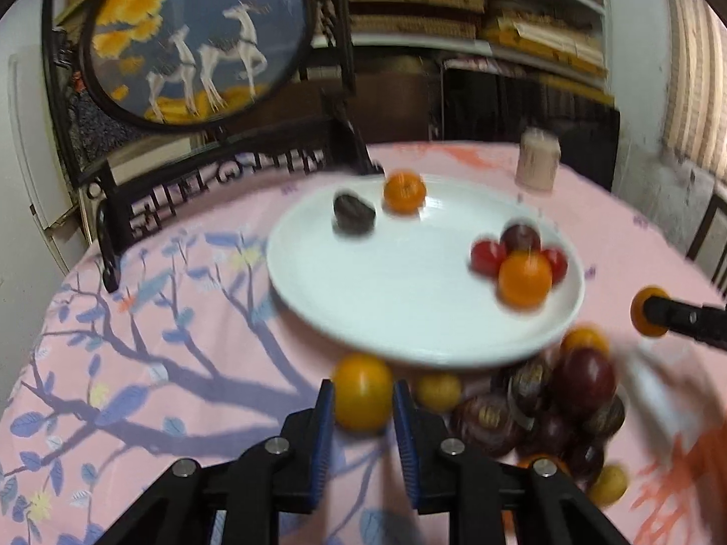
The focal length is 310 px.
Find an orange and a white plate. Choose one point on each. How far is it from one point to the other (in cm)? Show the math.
Orange: pixel (361, 379), depth ~ 14.0 cm
White plate: pixel (398, 293), depth ~ 22.7 cm
Gap across the image ~ 5.2 cm
Depth gap = 22.7 - 14.0 = 8.7 cm
Straight-line distance = sqrt(gap across the image**2 + depth gap**2) = sqrt(5.2**2 + 8.7**2) = 10.1 cm
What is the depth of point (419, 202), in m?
0.302
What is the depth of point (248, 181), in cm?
43.7
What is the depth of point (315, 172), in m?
0.434
